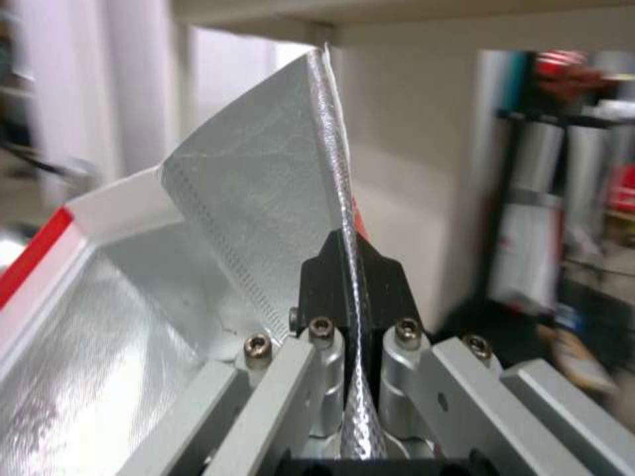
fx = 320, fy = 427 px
1. Between the spot at pixel (377,37) and the spot at pixel (470,317), which is at greater depth?
spot at pixel (470,317)
2. what depth is the spot at pixel (421,119) at
In cm, please. Number only.
94.8
3. i need the depth for the spot at pixel (307,145)
In cm, please. Number only.
17.4
